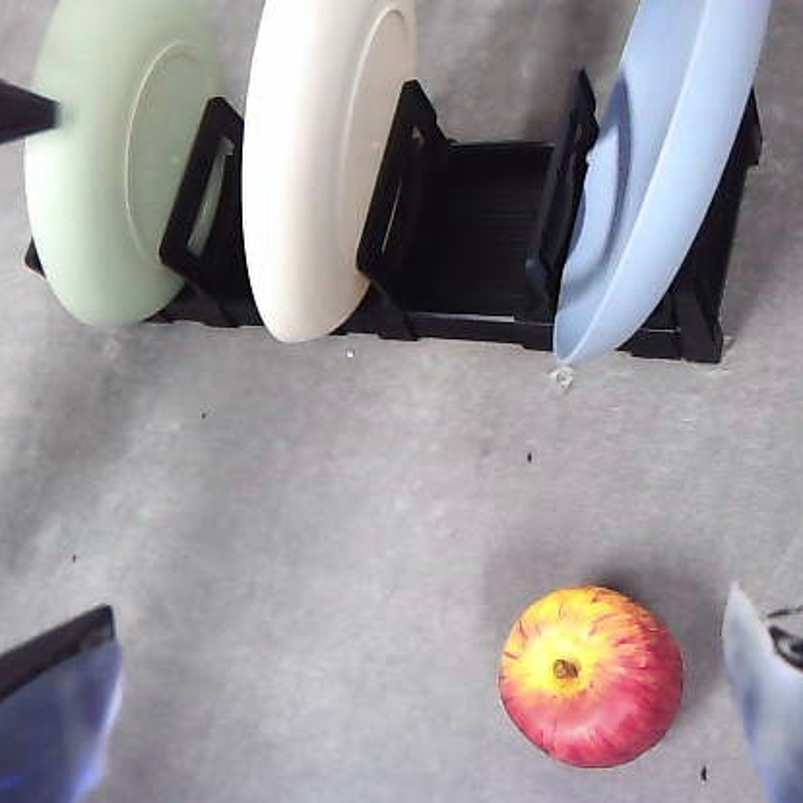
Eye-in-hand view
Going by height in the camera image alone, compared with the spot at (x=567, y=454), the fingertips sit lower.
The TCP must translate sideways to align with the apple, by 6.2cm right.
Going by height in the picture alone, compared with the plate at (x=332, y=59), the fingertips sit lower.
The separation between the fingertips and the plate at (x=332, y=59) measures 29.8cm.
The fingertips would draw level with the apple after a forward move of 17.1cm.
